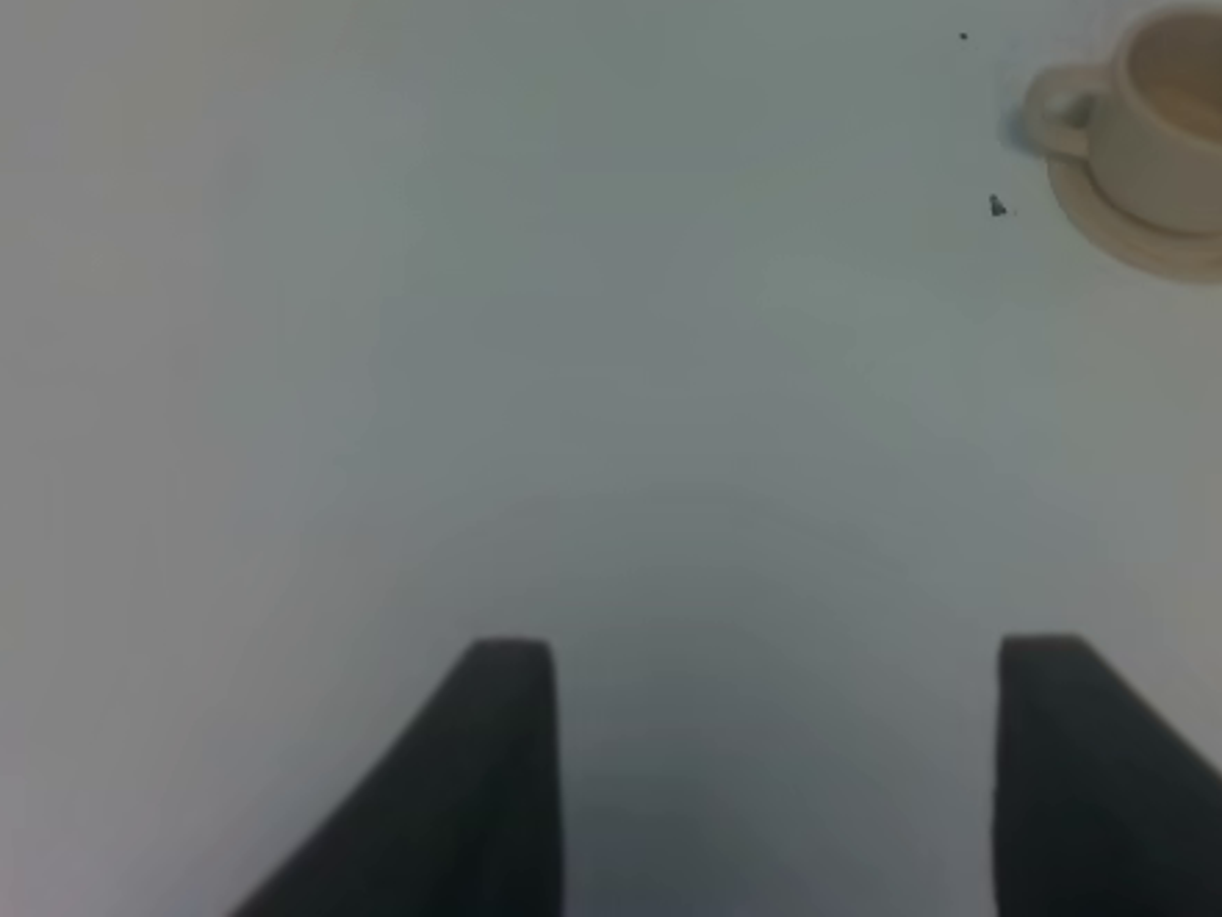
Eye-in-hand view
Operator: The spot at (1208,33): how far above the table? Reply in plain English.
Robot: It's 1.5 inches up.
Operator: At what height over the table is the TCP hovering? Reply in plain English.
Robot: The tips are 9.3 inches up.
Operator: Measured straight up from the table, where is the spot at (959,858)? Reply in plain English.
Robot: Its height is 0.0 inches.
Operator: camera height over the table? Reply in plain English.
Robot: The camera is at 13.8 inches.
